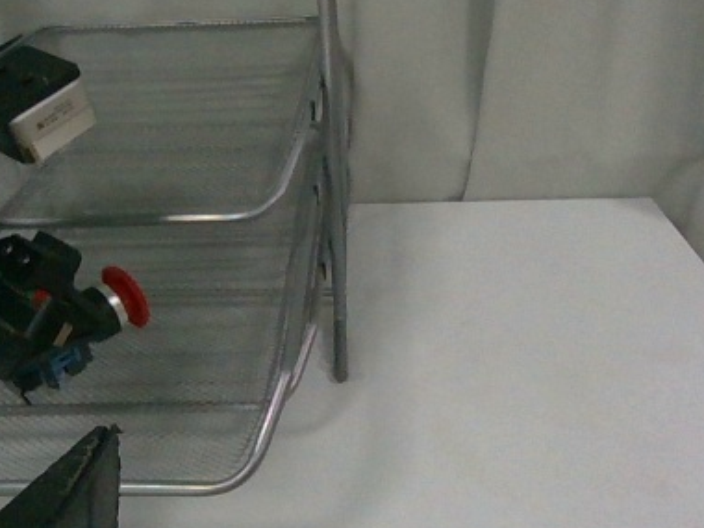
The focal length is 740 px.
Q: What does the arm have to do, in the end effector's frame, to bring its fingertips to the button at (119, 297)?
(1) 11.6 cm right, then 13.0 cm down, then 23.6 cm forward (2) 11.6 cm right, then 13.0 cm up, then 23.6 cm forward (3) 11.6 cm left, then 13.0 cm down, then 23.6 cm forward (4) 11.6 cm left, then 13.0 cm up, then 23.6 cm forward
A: 3
